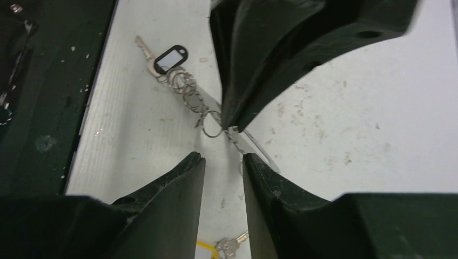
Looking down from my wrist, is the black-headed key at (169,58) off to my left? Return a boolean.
true
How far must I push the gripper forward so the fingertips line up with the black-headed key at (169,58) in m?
0.160 meters
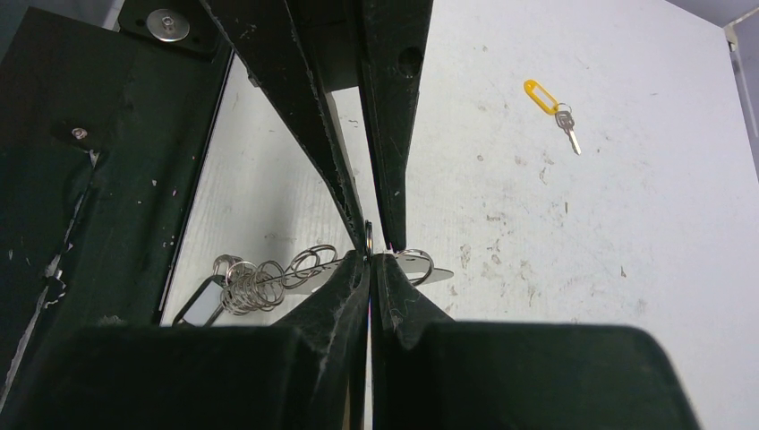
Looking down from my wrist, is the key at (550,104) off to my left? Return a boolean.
false
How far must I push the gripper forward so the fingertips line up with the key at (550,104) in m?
0.296 meters
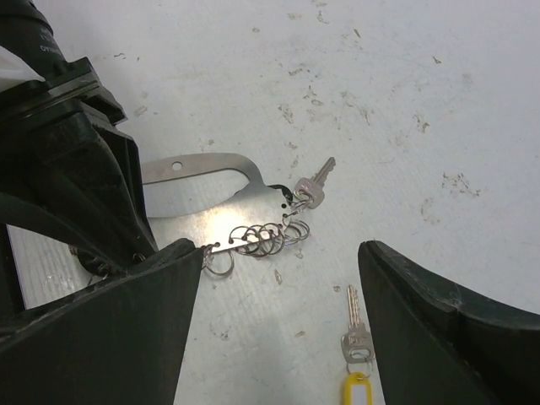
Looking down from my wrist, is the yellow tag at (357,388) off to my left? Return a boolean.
false
